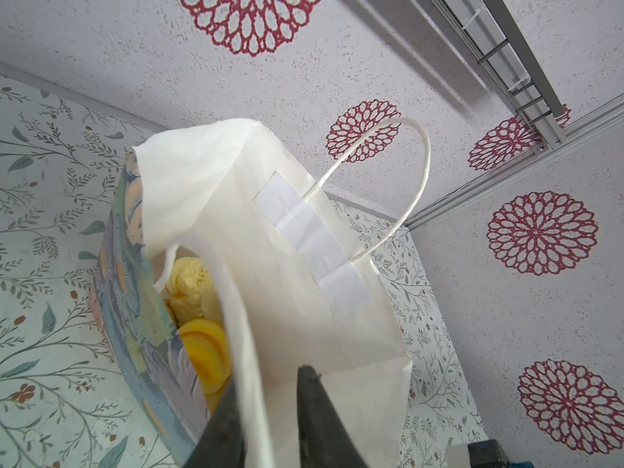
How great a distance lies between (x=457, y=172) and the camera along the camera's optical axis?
0.837m

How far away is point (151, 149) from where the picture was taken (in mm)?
150

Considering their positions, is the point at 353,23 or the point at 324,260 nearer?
the point at 324,260

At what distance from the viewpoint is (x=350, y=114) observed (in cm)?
58.1

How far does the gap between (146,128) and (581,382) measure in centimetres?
106.1

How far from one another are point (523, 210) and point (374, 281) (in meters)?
0.801

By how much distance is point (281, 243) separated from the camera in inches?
10.09

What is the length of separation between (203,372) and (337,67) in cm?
49.9

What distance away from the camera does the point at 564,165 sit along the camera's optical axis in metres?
0.773

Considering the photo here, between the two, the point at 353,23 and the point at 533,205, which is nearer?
the point at 353,23

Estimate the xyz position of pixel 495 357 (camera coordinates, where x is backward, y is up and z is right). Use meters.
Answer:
(-0.801, -0.315, 0.490)

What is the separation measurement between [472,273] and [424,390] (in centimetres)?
39.6

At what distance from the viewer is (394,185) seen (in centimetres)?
83.6

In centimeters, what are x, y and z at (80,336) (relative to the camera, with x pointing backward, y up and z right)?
(-26.7, -11.1, -26.6)

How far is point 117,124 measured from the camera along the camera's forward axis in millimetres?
405

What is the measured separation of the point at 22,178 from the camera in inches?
11.29

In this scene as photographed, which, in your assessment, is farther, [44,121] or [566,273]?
[566,273]
